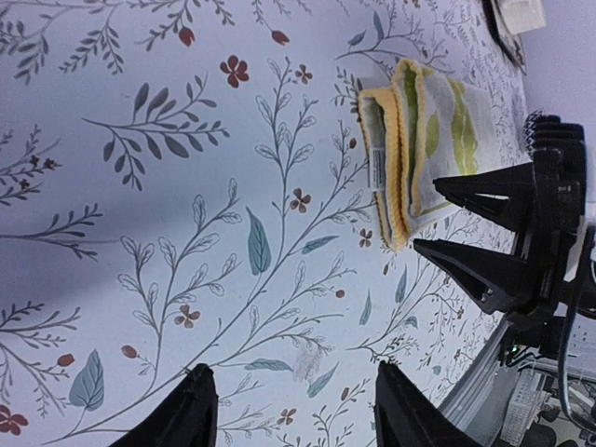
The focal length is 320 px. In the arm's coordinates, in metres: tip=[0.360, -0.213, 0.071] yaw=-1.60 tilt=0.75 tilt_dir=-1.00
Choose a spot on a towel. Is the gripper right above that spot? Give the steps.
Towel: at (452, 140)
Where the gripper would land: (210, 318)
Offset right in the image ≈ 0.224 m
Offset up in the image ≈ 0.117 m
Image right, in the arm's axes = (cos(yaw), sin(yaw)) = (cos(-1.60), sin(-1.60)) = (-0.029, -1.000)
Image up, in the arm's axes = (-sin(yaw), cos(yaw)) = (1.000, -0.029)
Move = offset right × image right + offset up × image up = 0.224 × (-0.029, -1.000) + 0.117 × (1.000, -0.029) = (0.111, -0.227) m
Goal = tip + move = (0.360, -0.213) + (0.111, -0.227) = (0.471, -0.440) m
Distance to move = √(0.111² + (-0.227)²) = 0.253 m
Lined up (within 0.02 m)? 0.253 ≥ 0.02, so no
